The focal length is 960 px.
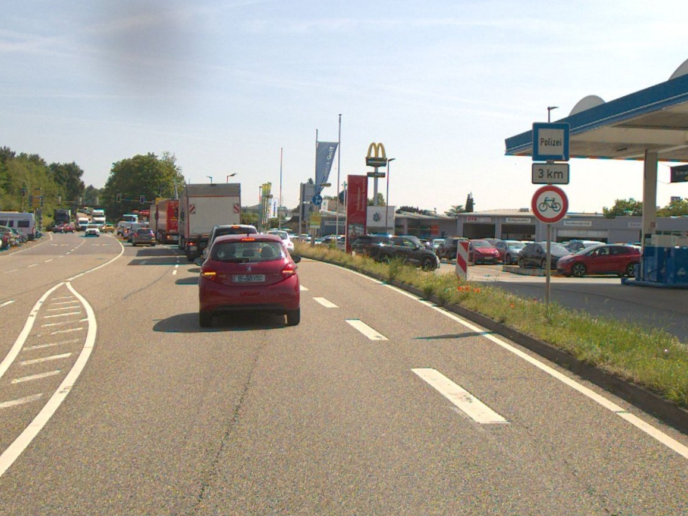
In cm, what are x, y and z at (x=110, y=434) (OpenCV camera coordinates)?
(-179, 129, 737)

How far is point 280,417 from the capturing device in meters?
7.92

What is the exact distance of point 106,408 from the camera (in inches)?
333

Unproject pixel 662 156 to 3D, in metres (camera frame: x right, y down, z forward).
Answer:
(13.63, -4.14, 41.42)

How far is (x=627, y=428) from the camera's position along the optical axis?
7485 mm

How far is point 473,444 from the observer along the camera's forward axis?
694 centimetres

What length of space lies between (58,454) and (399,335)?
8.03 m

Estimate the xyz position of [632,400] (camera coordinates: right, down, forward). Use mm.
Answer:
(2574, 1212, 8679)

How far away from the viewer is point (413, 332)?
1452 cm

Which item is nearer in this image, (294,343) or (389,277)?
(294,343)

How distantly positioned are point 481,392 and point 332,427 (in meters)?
2.14

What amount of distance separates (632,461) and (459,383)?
3.30 meters

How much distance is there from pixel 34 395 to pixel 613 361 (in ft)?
18.9

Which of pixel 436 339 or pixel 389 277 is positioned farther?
pixel 389 277

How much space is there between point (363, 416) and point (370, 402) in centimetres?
70

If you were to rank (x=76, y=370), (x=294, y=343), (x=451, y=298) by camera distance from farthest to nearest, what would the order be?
(x=451, y=298), (x=294, y=343), (x=76, y=370)

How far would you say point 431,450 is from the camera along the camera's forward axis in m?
6.73

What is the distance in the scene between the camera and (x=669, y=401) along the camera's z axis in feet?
26.4

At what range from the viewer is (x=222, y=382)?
986cm

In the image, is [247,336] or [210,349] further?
[247,336]

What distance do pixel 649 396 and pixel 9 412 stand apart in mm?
5581

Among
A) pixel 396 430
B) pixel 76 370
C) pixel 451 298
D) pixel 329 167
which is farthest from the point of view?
pixel 329 167

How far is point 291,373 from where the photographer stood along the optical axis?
10.5 meters
